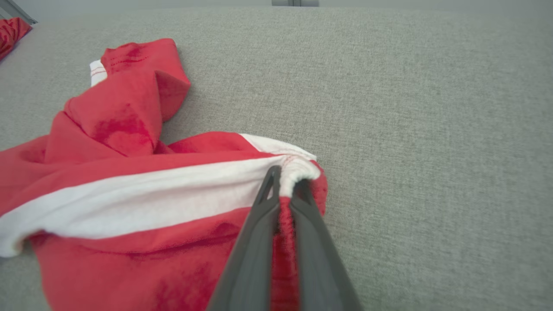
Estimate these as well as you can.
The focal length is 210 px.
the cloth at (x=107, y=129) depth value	0.14 metres.
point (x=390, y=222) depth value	0.12 metres.
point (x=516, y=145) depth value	0.13 metres.
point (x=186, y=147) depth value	0.14 metres.
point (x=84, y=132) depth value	0.14 metres.
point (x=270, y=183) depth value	0.09 metres.
